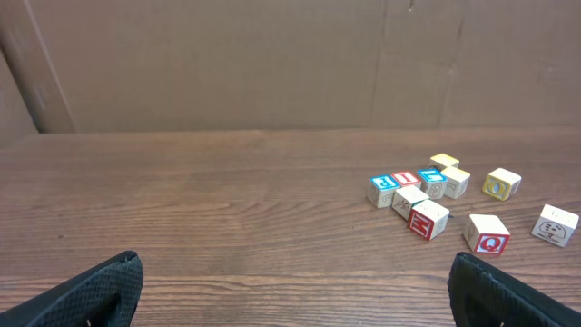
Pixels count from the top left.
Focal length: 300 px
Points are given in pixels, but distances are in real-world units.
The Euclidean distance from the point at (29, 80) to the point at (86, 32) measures 17 centimetres.
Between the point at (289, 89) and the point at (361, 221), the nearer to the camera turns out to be the point at (361, 221).
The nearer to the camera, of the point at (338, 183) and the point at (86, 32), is the point at (338, 183).
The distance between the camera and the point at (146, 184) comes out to 45 centimetres.
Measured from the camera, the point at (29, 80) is 60 centimetres away.
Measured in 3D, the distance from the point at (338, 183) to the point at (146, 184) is 29 centimetres.
